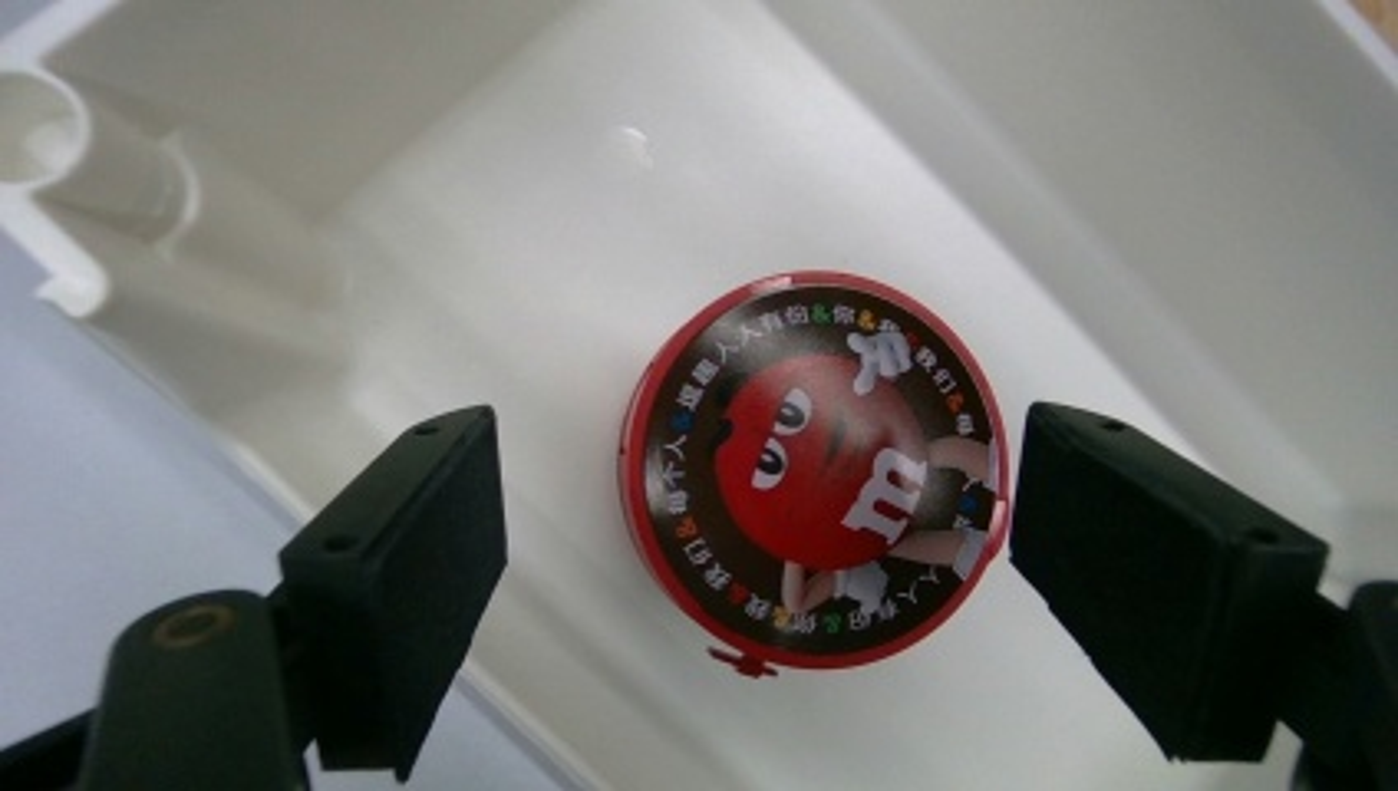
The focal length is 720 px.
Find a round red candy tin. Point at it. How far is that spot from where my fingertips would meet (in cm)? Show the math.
Where the fingertips would meet: pixel (754, 437), depth ≈ 11.2 cm
Round red candy tin: pixel (812, 436), depth ≈ 11.4 cm
Ahead = object depth - fingertip depth = 11.4 - 11.2 = 0.2 cm
Right of the fingertips ≈ 0.9 cm
Down from the fingertips ≈ 0.0 cm
Straight-line distance = sqrt(ahead^2 + right^2 + down^2) = sqrt(0.2^2 + 0.9^2 + 0.0^2) = 0.9 cm
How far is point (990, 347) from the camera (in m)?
0.21
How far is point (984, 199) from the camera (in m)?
0.21
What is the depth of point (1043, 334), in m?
0.21
